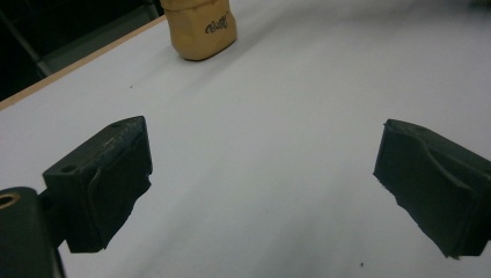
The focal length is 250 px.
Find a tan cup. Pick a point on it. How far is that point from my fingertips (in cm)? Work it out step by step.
Where the fingertips would meet: at (267, 143), depth ~ 11.2 cm
Tan cup: at (199, 19), depth ~ 27.6 cm
Forward = object depth - fingertip depth = 27.6 - 11.2 = 16.4 cm
Right of the fingertips ~ -6.0 cm
Down from the fingertips ~ -13.4 cm
Distance = sqrt(forward**2 + right**2 + down**2) = sqrt(16.4**2 + (-6.0)**2 + (-13.4)**2) = 22.0 cm
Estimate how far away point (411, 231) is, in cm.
12.7
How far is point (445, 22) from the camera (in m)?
0.265
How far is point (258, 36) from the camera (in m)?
0.326
